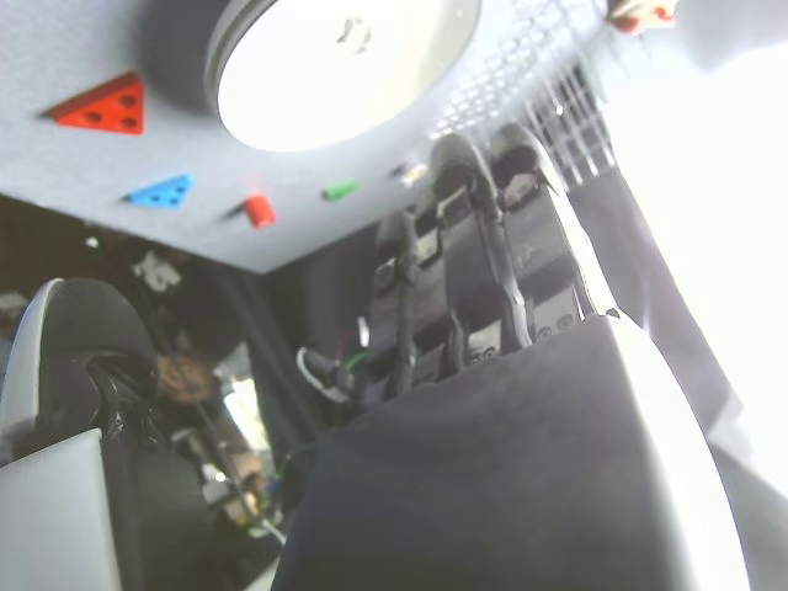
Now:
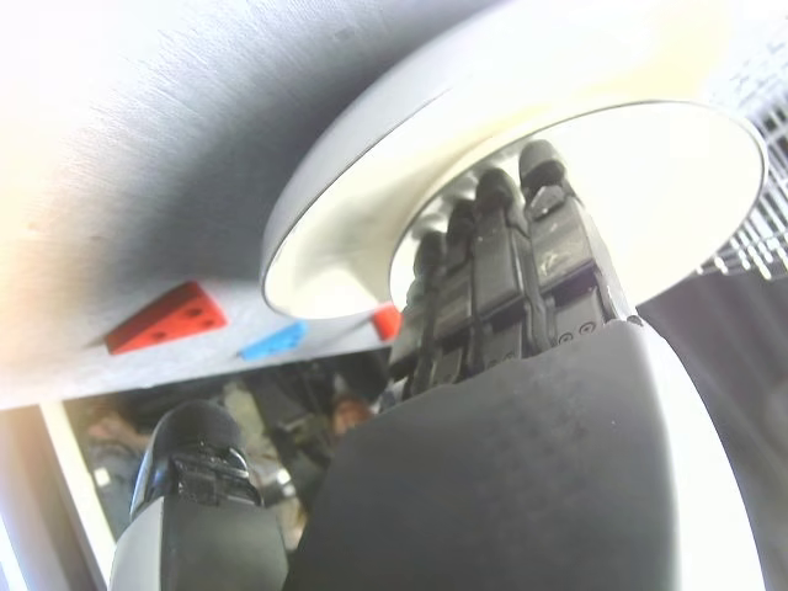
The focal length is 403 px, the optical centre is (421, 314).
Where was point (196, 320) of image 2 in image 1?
[126, 113]
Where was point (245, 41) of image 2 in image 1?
out of view
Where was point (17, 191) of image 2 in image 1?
out of view
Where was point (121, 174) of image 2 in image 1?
out of view
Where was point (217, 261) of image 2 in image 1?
[159, 58]
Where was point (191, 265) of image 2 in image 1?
[142, 54]
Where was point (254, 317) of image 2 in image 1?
[156, 144]
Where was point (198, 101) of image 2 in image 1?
out of view
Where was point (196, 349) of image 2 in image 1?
[99, 167]
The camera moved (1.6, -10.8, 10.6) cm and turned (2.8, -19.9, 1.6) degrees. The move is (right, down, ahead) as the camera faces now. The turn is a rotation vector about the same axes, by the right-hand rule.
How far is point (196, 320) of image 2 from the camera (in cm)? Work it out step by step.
Same point in image 1: (126, 113)
Lens distortion: small
Without the rotation = (126, 113) rotated by (-2.8, 19.9, -1.6) degrees = (303, 172)
Parallax in y = 172 - 320 = -148 px
Pixels from centre = 172 - 314 = -142 px
Depth = (focal length × move down - pixels from centre × move ahead) / parallax = (403 × (-10.8) - (-142) × 10.6) / (-148) = (-4352.4 - (-1505.2)) / (-148) = -2847.2 / (-148) = 19.2 cm
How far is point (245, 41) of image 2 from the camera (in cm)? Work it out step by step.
Same point in image 1: out of view, so can't triangulate
Depth by eye ≈ 8.2 cm
